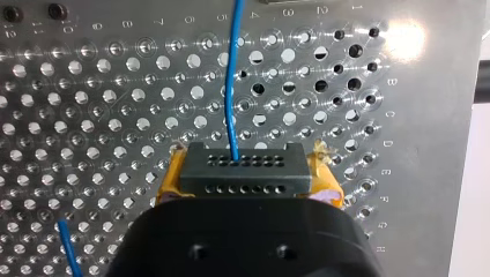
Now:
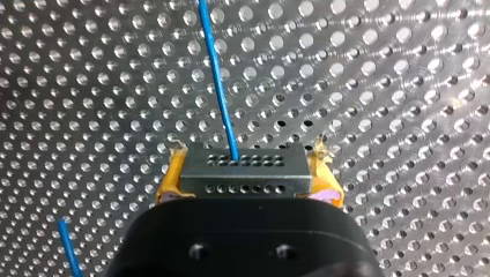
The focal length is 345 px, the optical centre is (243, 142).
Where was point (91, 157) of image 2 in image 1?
out of view
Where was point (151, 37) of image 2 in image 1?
out of view
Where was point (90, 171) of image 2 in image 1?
out of view
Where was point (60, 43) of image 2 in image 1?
out of view
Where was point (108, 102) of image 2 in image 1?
out of view
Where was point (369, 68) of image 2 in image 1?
[28, 269]
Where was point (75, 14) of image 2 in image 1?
out of view
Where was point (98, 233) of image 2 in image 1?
out of view
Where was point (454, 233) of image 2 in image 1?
out of view
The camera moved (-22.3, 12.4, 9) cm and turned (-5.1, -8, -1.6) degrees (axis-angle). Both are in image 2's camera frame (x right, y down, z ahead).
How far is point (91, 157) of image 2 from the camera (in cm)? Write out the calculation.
Match in image 1: out of view, so can't triangulate
Depth ≈ 31.6 cm
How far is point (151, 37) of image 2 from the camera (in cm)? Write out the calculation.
Match in image 1: out of view, so can't triangulate
Depth ≈ 25.7 cm
